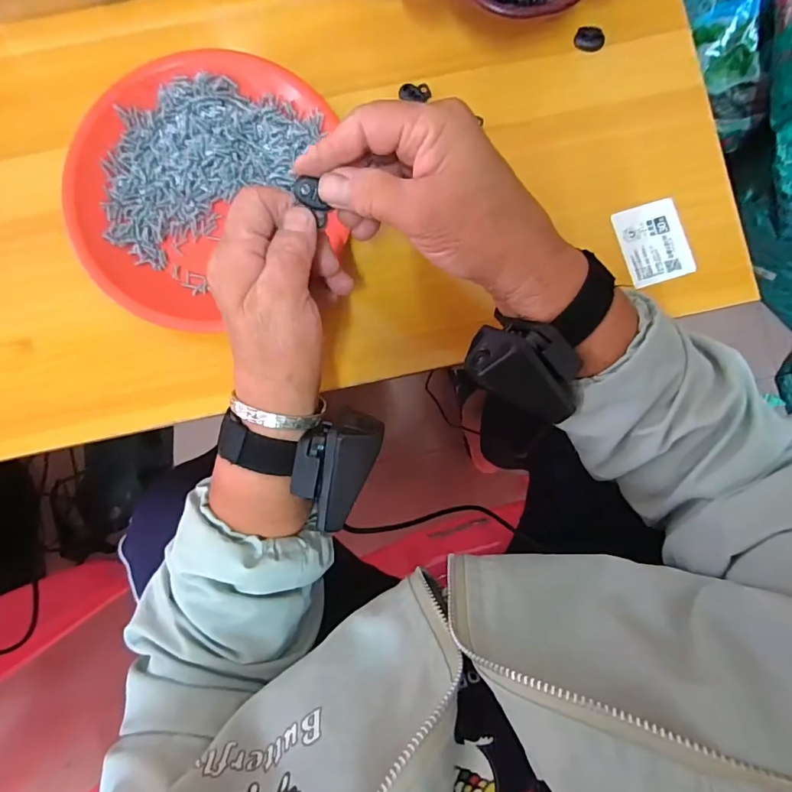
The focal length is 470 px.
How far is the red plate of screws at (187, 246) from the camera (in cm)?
33.1
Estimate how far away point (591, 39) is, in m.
0.35
